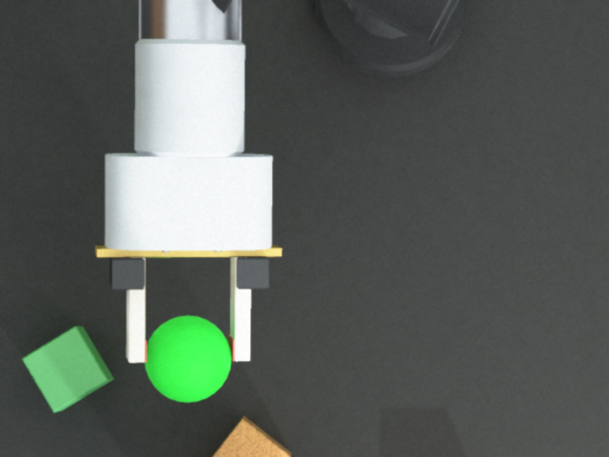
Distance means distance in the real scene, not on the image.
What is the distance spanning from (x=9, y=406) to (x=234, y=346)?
22.0cm

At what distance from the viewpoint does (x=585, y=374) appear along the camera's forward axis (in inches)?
52.89

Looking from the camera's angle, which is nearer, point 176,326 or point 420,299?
point 176,326

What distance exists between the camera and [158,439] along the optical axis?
52.78 inches

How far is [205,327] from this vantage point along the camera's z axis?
1.205m

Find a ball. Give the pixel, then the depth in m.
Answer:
(187, 359), 1.190 m

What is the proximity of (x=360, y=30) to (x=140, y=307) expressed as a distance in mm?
273

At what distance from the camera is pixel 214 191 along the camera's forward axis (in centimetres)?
118.6

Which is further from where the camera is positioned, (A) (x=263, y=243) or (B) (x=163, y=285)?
(B) (x=163, y=285)

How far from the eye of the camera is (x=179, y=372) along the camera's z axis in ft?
3.907

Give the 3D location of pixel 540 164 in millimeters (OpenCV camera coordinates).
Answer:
(172, -47, 1354)

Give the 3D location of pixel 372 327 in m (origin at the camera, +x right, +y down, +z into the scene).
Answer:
(0.050, 0.072, 1.346)

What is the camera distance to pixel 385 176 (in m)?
1.353

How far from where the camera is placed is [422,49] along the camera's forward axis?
1.324m

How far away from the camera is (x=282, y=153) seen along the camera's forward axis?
4.444 ft

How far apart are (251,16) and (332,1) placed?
0.069 meters

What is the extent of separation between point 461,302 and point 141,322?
0.266 metres
